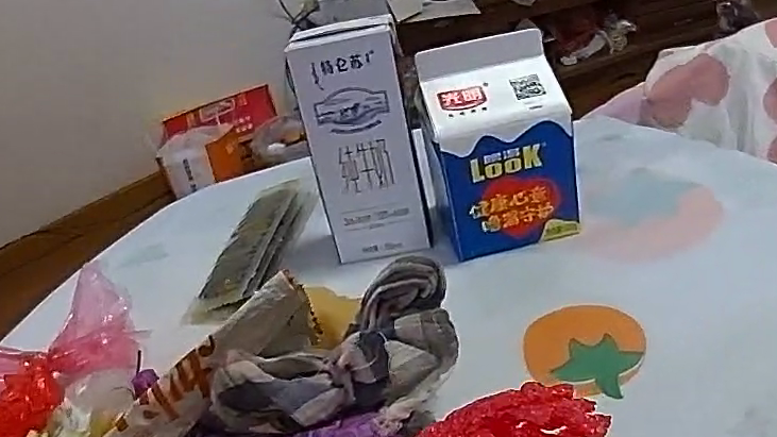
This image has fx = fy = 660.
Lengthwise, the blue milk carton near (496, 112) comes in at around 4.5 inches.
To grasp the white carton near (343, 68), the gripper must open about 2.1 inches.
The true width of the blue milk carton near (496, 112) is 2.9 inches.
